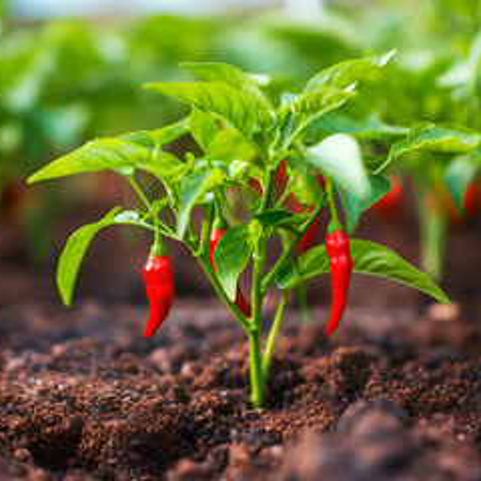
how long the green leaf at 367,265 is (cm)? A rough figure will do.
Maybe 7 cm.

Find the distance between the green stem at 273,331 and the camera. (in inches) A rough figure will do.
Close to 18 in.

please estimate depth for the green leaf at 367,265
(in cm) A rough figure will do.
I'd estimate 43 cm.

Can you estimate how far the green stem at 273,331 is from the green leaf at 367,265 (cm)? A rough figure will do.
About 6 cm apart.

